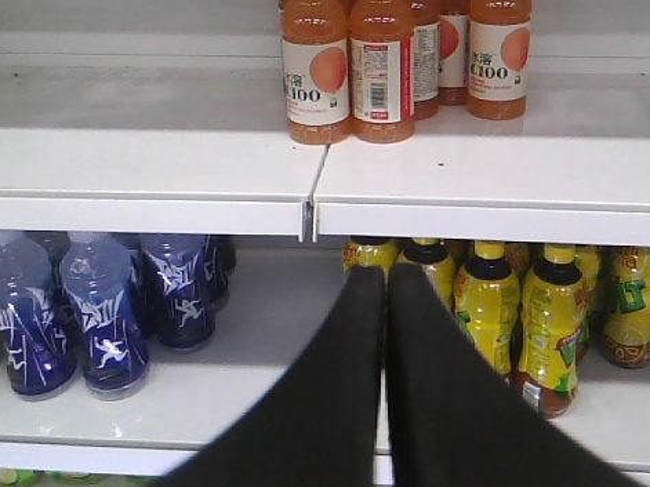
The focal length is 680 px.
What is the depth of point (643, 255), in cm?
73.3
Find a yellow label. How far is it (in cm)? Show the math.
Location: (552, 306)
Edges: (523, 329), (578, 335)
Span in the image = √((578 − 523)² + (335 − 329)²) = 55 px
Real span ≈ 5.4 cm
Depth = focal length × real span ÷ span in the image = 680 × 5.4 ÷ 55 = 66.8 cm
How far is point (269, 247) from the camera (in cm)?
101.6
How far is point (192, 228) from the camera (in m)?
0.593
